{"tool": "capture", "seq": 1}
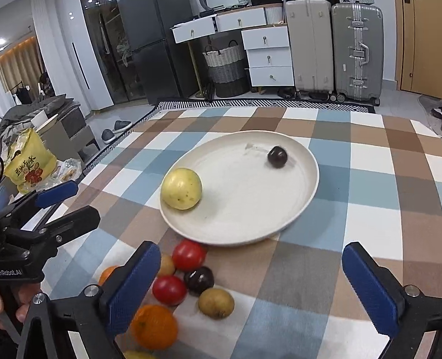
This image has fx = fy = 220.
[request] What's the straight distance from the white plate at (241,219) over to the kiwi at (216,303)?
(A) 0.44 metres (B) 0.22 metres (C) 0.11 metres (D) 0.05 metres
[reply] C
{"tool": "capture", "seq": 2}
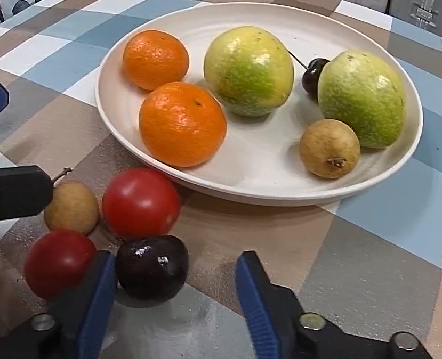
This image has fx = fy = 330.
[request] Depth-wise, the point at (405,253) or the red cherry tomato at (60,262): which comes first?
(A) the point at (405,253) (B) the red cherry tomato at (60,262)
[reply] B
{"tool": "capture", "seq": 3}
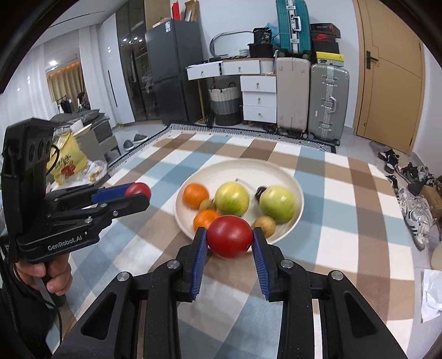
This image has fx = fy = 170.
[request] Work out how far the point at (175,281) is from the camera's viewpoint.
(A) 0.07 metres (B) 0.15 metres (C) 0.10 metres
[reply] A
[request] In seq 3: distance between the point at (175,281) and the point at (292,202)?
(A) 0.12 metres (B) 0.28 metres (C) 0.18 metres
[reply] C
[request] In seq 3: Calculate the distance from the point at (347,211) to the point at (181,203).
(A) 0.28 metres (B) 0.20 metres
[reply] A
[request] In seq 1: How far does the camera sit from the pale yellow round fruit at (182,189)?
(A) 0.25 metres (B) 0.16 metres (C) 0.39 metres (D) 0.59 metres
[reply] A
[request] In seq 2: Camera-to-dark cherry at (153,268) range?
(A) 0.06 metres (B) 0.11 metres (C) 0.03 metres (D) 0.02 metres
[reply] B
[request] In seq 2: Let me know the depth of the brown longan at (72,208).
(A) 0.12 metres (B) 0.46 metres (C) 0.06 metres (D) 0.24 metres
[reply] A
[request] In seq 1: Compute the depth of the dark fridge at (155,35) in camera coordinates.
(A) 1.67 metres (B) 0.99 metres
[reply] A
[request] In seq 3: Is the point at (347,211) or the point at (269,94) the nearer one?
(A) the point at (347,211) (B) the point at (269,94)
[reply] A
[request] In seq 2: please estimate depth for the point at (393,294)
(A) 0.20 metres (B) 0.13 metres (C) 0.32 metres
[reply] B
